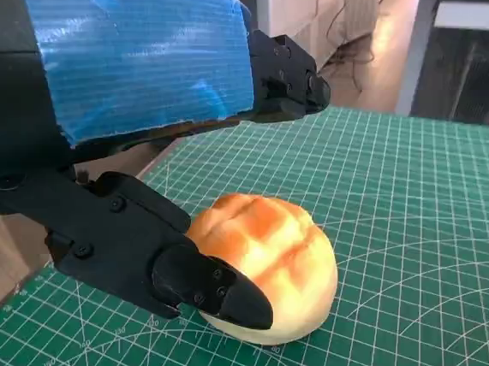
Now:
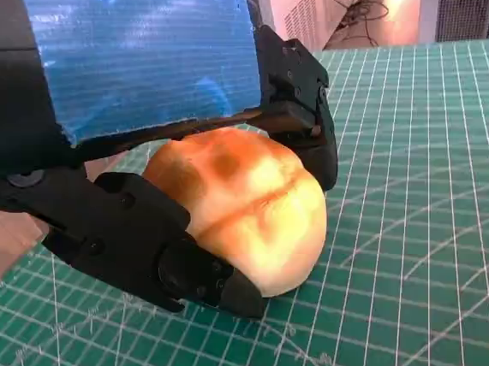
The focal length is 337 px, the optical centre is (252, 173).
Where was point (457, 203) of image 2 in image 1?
[444, 274]
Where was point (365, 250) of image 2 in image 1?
[367, 306]
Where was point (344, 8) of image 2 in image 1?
[334, 47]
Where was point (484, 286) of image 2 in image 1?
[463, 350]
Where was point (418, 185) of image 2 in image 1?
[411, 253]
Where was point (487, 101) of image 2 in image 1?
[469, 184]
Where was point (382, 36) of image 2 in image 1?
[366, 80]
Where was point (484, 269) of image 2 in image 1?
[463, 335]
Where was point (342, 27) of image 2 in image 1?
[330, 64]
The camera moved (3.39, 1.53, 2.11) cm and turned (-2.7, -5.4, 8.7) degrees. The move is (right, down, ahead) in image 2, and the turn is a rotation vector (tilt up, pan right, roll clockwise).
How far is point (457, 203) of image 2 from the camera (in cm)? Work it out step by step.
In image 1: (444, 274)
Lens distortion: small
Without the rotation = (444, 274) rotated by (2.7, 5.4, -8.7) degrees = (499, 229)
Shift in x = 499 - 457 = 42 px
Pixels from centre = 499 - 252 = 247 px
Depth = (focal length * move right - pixels from centre * move ahead) / shift = (337 * 3.39 - 247 * 2.11) / 42 = (1142.43 - 521.17) / 42 = 621.26 / 42 = 14.8 cm
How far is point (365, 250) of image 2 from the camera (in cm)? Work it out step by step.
In image 1: (367, 306)
Lens distortion: small
Without the rotation = (367, 306) rotated by (2.7, 5.4, -8.7) degrees = (420, 271)
Shift in x = 420 - 365 = 55 px
Pixels from centre = 420 - 252 = 168 px
Depth = (focal length * move right - pixels from centre * move ahead) / shift = (337 * 3.39 - 168 * 2.11) / 55 = (1142.43 - 354.48) / 55 = 787.95 / 55 = 14.3 cm
